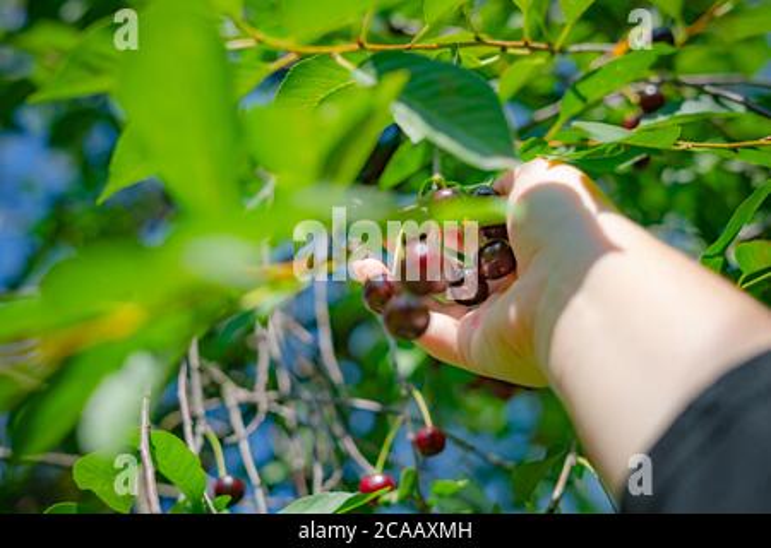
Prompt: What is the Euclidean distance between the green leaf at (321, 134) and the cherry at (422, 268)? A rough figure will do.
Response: 183 mm

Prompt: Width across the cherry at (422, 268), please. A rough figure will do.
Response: 18 mm

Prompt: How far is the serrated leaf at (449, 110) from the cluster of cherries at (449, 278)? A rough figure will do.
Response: 172 mm

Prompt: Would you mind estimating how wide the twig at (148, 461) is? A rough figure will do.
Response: 4 mm

